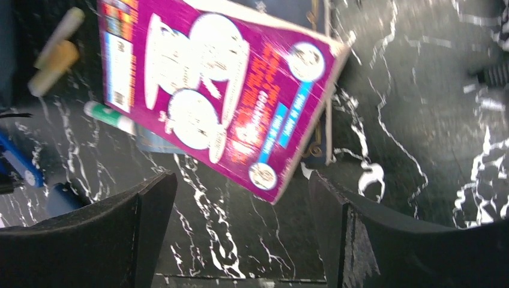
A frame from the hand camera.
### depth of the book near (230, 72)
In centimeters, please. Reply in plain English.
Estimated at 18.5cm.

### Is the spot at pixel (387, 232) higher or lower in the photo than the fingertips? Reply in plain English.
The spot at pixel (387, 232) is lower in the photo.

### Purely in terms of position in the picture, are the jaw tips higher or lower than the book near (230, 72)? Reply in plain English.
In the picture, the jaw tips appear lower than the book near (230, 72).

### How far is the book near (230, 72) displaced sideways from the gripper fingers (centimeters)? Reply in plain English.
From here, 0.8cm to the left.

